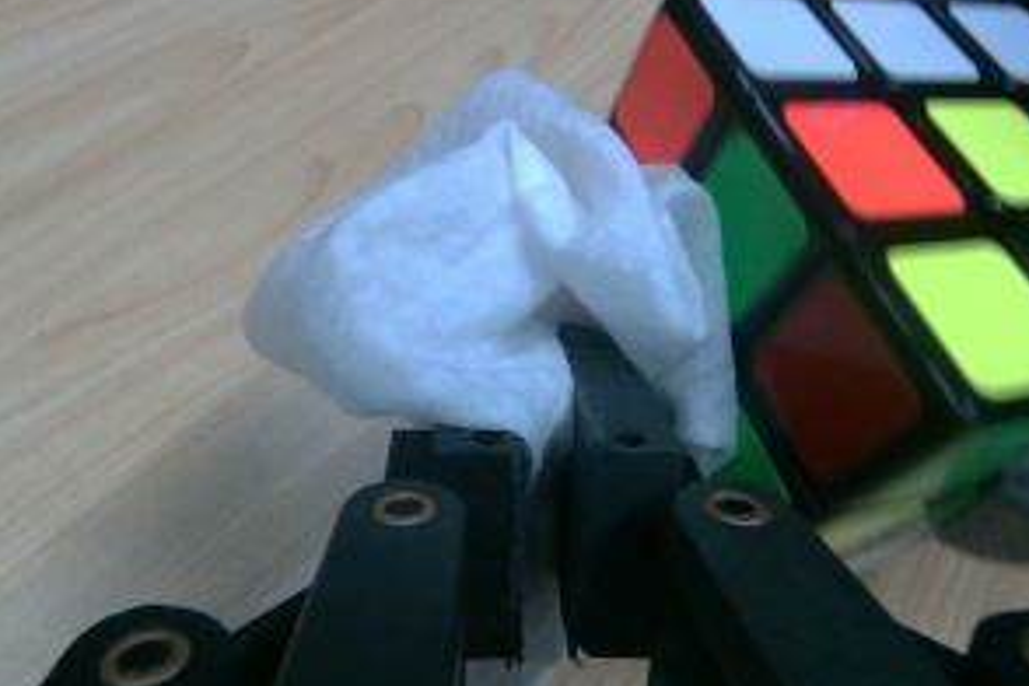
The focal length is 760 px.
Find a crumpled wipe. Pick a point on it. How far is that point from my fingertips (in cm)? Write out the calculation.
Where the fingertips would meet: at (520, 415), depth ≈ 11.4 cm
Crumpled wipe: at (495, 285), depth ≈ 9.2 cm
Forward = object depth - fingertip depth = 9.2 - 11.4 = -2.2 cm
Right of the fingertips ≈ -0.5 cm
Down from the fingertips ≈ -1.7 cm
Straight-line distance = √(forward² + right² + down²) = √((-2.2)² + (-0.5)² + (-1.7)²) = 2.8 cm
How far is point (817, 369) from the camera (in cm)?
11.0
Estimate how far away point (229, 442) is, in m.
0.18
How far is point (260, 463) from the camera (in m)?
0.18
